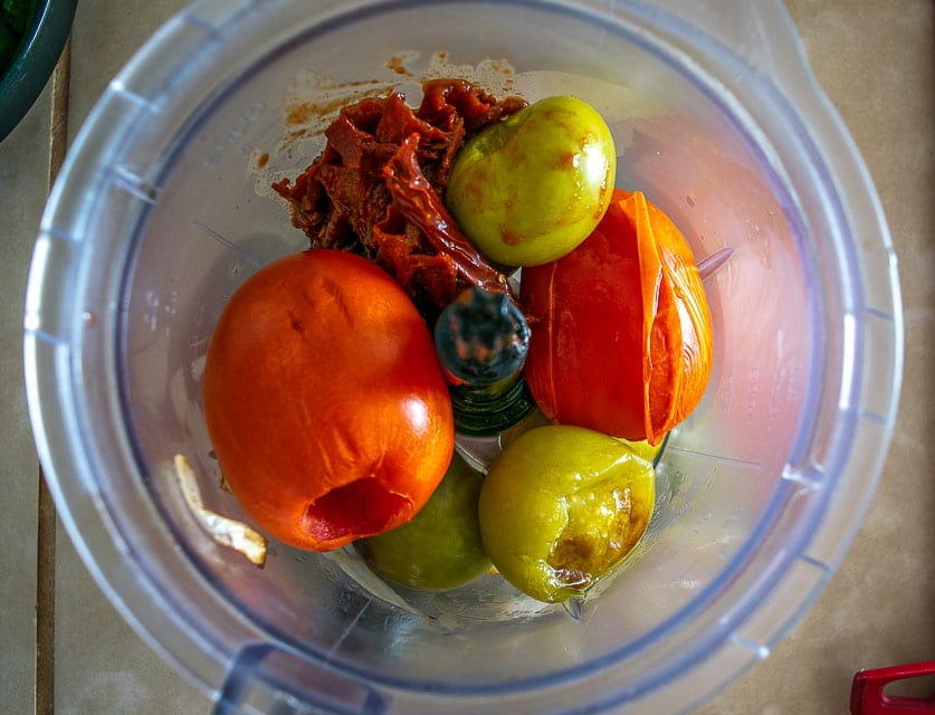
the red tomato seen at column 326, row 401 distance from the green tomatillo seen at column 563, row 508 (centimeters):
7
the spot at pixel column 168, row 121 distance from the chipotle pepper in adobo seen at column 399, row 189 (centimeters):
6
the spot at pixel column 3, row 429 distance from the spot at pixel column 13, row 569 (centimeters):
4
